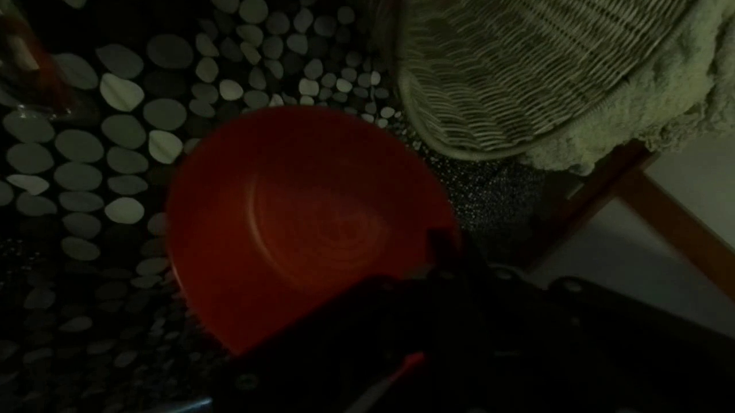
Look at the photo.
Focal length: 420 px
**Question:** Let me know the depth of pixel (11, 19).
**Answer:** ~0.356 meters.

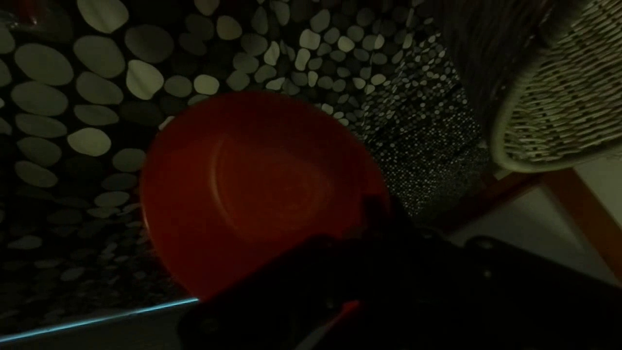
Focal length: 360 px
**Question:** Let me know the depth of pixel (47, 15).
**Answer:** ~0.297 meters.

